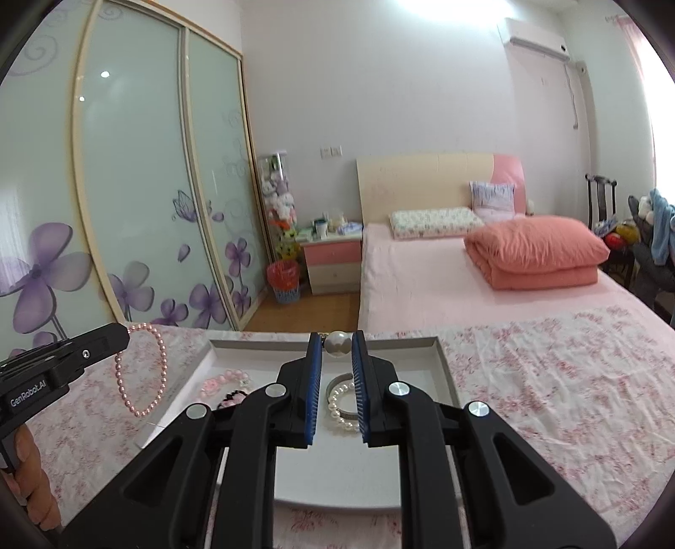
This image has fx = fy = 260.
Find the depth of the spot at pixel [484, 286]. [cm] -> In this image, the depth of the spot at pixel [484, 286] is roughly 102.7 cm.
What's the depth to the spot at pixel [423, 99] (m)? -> The depth of the spot at pixel [423, 99] is 1.707 m.
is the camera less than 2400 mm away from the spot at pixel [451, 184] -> Yes.
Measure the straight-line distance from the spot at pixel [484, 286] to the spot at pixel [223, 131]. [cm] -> distance from the spot at pixel [484, 286] to the spot at pixel [223, 131] is roughly 195.0 cm
